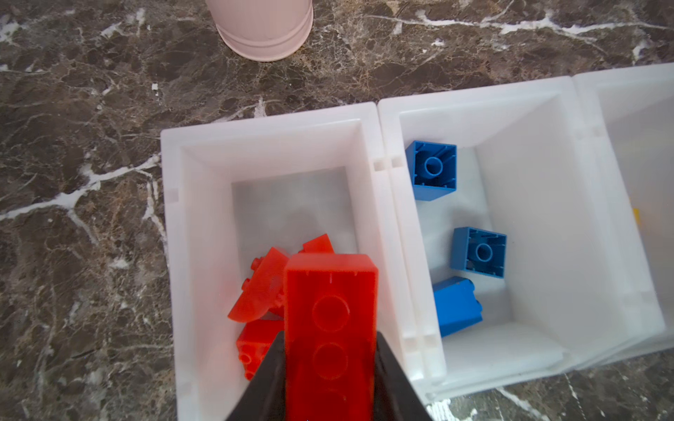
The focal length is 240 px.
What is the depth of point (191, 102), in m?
0.214
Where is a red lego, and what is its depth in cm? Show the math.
Pixel: (328, 282)
Endpoints: (285, 336), (375, 336)
Size in pixels = 375 - 285 = 90 px
Physical size ~ 3.0 cm
Distance = focal length * physical size / size in pixels = 240 * 3.0 / 90 = 8.0 cm
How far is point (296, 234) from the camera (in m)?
0.200
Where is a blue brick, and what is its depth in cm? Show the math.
Pixel: (478, 246)
Endpoints: (475, 272), (483, 230)
Size in pixels = sqrt((483 - 475)**2 + (272 - 230)**2) = 43 px
Physical size ~ 3.2 cm
Distance = focal length * physical size / size in pixels = 240 * 3.2 / 43 = 17.9 cm
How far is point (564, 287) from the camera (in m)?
0.153
